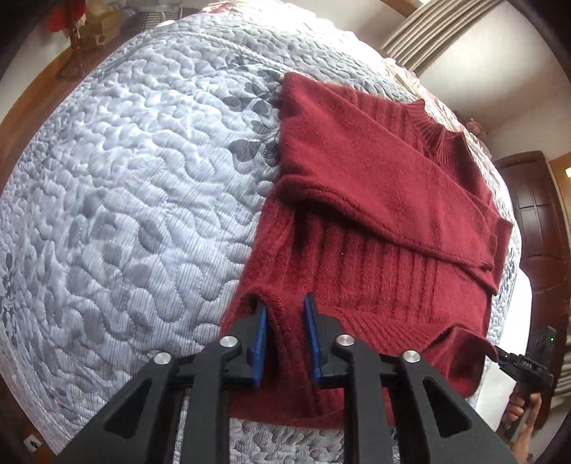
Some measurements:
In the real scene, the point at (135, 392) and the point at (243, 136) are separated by 19.9 cm, point to point.
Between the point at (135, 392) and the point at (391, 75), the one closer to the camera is the point at (135, 392).
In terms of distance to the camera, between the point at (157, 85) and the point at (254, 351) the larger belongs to the point at (157, 85).
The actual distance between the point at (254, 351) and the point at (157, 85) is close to 26.9 cm.
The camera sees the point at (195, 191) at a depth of 15.1 cm.
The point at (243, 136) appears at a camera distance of 18.1 cm.
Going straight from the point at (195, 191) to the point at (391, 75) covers 110.6 cm.
